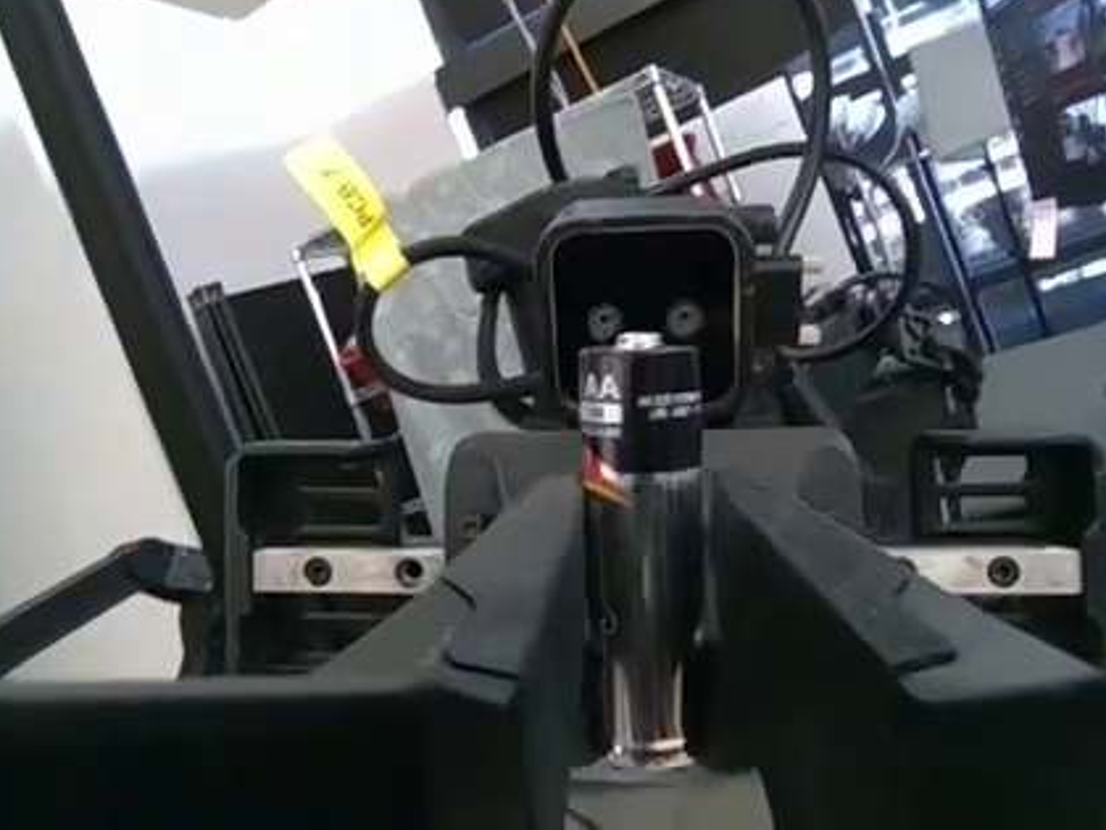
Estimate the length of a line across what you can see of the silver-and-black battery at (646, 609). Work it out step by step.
Real size: about 4.9 cm
Opposite edges: (638, 332), (651, 767)
Size in pixels = sqrt((651 - 638)^2 + (767 - 332)^2) = 435 px
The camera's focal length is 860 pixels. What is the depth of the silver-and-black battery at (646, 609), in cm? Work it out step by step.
Depth = focal length * real size / size in pixels = 860 * 4.9 / 435 = 9.7 cm
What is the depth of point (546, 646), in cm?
7.0
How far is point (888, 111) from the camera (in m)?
3.11
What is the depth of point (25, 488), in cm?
304.8
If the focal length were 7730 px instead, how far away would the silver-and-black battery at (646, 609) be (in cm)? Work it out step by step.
Depth = focal length * real size / size in pixels = 7730 * 4.9 / 435 = 87.1 cm
